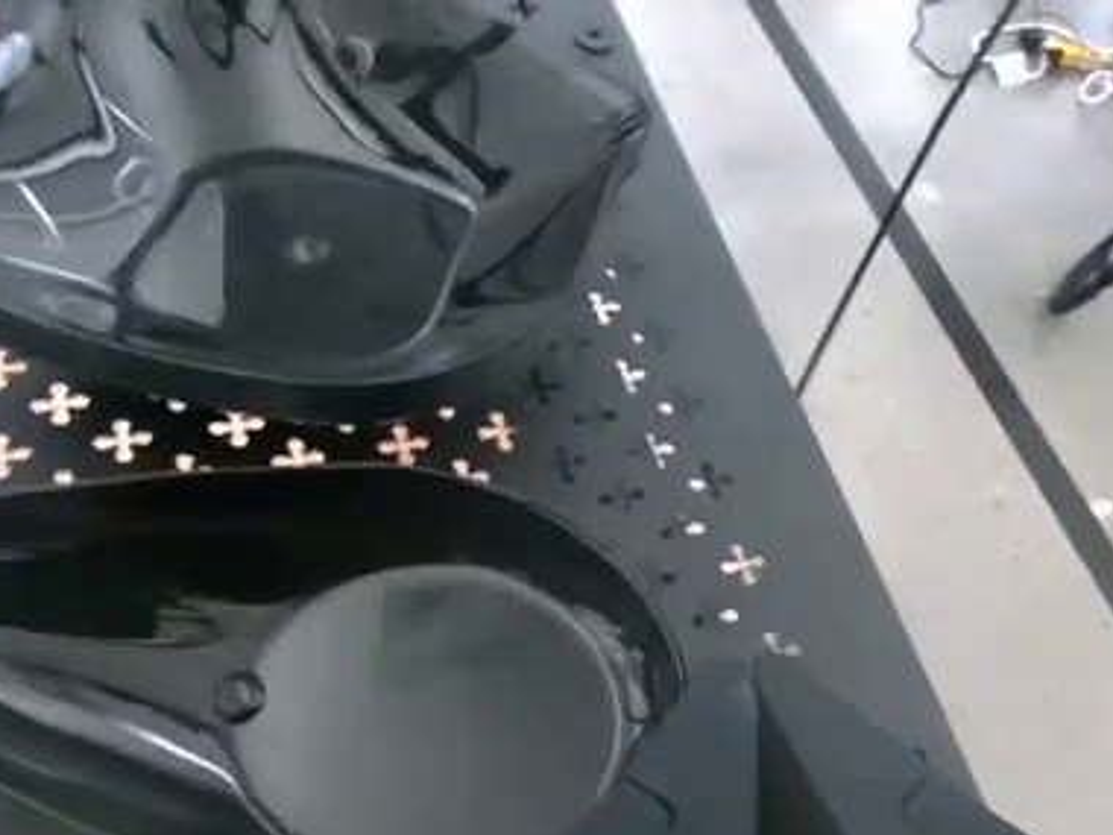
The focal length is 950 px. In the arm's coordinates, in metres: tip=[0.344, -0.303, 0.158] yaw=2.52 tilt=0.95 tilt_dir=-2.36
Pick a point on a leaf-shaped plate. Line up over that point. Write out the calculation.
Leaf-shaped plate: pixel (288, 689)
Where the gripper would land: (683, 783)
Gap right in the image ≈ -0.055 m
Gap up in the image ≈ 0.006 m
Image right, in the arm's axes = (cos(yaw), sin(yaw)) = (cos(2.52), sin(2.52)) = (-0.813, 0.582)
Image up, in the arm's axes = (-sin(yaw), cos(yaw)) = (-0.582, -0.813)
Move = gap right · image right + gap up · image up = -0.055 · (-0.813, 0.582) + 0.006 · (-0.582, -0.813) = (0.041, -0.037) m
Target = tip + move = (0.344, -0.303) + (0.041, -0.037) = (0.385, -0.340) m
Distance to move = √(0.041² + (-0.037)²) = 0.055 m
Lined up already (within 0.02 m)? 0.055 ≥ 0.02, so no
